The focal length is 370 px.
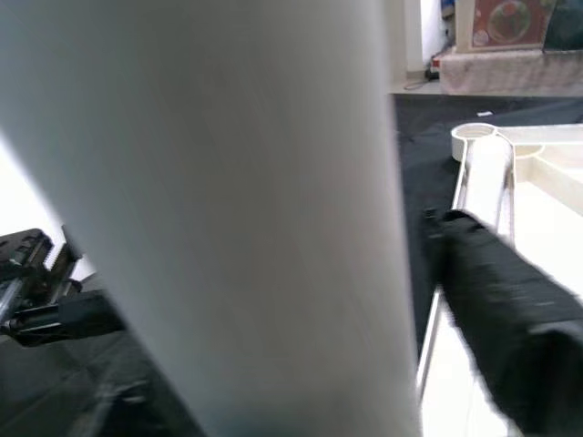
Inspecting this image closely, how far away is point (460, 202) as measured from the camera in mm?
334

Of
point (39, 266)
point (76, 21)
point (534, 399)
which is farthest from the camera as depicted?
point (39, 266)

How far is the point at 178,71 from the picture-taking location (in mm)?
42

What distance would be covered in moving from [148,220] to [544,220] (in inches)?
13.36

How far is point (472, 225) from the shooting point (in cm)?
8.4

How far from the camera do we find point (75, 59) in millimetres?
41

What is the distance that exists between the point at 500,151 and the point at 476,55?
623 mm

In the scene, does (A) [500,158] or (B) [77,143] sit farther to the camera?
(A) [500,158]

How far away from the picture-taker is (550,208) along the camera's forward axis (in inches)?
12.39

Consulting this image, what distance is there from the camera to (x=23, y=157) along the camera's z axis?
50 millimetres

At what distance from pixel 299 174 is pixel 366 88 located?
0.048 ft

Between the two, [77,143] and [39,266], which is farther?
[39,266]

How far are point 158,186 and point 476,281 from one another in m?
0.059

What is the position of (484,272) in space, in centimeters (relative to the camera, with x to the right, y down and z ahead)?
(3.6, 1.1, 7.0)

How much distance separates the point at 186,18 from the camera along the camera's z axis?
4.0 centimetres

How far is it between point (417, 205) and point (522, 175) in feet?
0.338

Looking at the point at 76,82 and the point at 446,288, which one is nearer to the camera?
the point at 76,82

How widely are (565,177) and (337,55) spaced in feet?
1.308

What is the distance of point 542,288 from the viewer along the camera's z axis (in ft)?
0.207

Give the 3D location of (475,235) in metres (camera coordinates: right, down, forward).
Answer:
(0.040, 0.005, 0.081)

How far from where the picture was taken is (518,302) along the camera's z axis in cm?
6.1

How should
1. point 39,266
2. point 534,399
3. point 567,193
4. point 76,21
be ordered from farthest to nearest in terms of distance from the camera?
point 567,193, point 39,266, point 534,399, point 76,21

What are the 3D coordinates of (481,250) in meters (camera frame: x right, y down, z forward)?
(0.039, 0.008, 0.075)
